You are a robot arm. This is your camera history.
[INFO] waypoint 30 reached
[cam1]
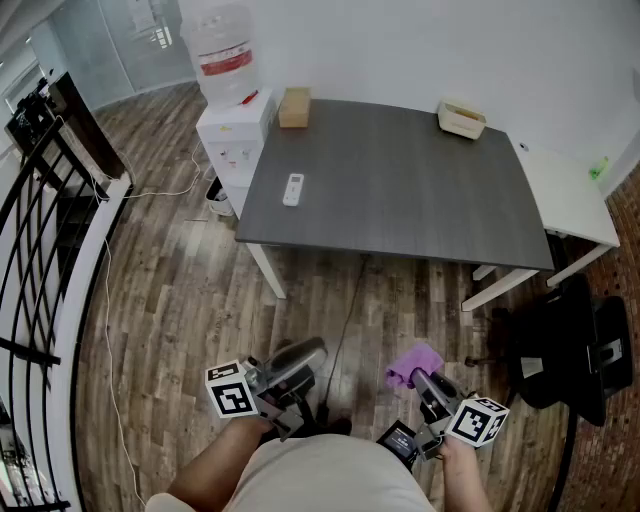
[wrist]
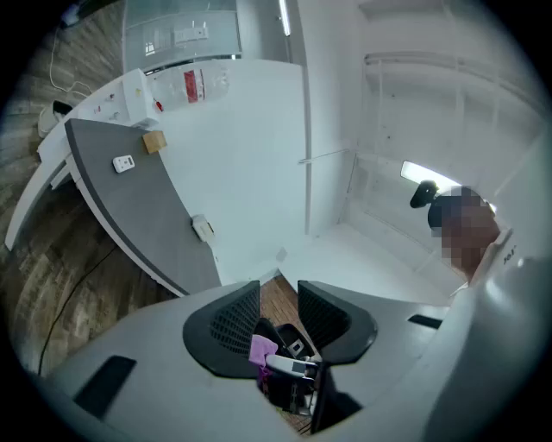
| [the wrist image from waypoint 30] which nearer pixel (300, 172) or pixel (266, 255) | Pixel (300, 172) |
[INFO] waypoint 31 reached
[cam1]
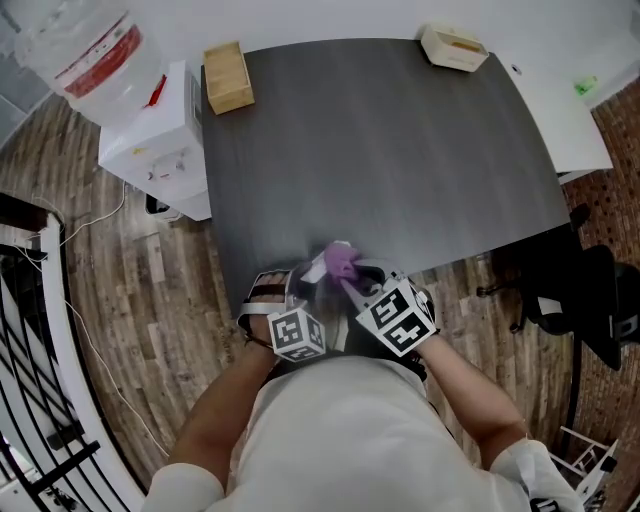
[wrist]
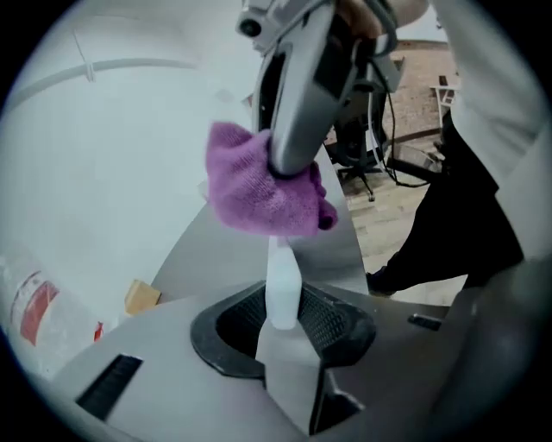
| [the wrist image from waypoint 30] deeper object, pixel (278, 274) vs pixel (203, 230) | Pixel (278, 274) |
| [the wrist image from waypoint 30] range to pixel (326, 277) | 1.79 m |
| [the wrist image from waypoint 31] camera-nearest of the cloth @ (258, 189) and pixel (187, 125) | The cloth @ (258, 189) |
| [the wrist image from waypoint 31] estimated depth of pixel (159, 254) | 0.50 m |
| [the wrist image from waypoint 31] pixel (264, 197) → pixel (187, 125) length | 1.21 m |
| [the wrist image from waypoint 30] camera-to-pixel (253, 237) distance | 1.56 m |
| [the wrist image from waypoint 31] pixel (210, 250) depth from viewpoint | 0.33 m |
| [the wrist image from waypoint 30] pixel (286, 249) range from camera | 2.06 m |
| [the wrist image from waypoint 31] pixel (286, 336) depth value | 0.11 m |
